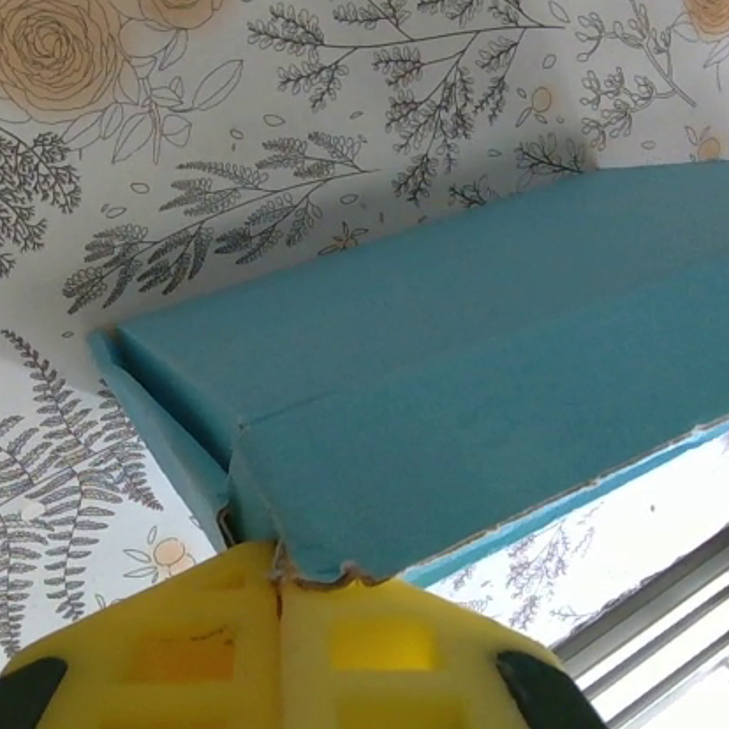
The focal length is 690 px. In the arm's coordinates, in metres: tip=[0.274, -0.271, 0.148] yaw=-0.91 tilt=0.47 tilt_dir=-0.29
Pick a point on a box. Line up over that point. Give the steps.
Box: pixel (393, 405)
Spot straight below the gripper: (129, 387)
Error right in the image ≈ 0.018 m
Error up in the image ≈ 0.021 m, after correcting for the viewing angle (in raw pixels, the point is below the landing spot)
Image right, in the arm's axes = (cos(yaw), sin(yaw)) = (cos(-0.91), sin(-0.91)) = (0.614, -0.790)
Image up, in the arm's axes = (-sin(yaw), cos(yaw)) = (0.790, 0.614)
Move = error right · image right + error up · image up = 0.018 · (0.614, -0.790) + 0.021 · (0.790, 0.614) = (0.028, -0.001) m
Target = tip + move = (0.274, -0.271) + (0.028, -0.001) = (0.302, -0.272) m
Length of the move = √(0.028² + (-0.001)²) = 0.028 m
Already lined up (within 0.02 m)? 0.028 ≥ 0.02, so no
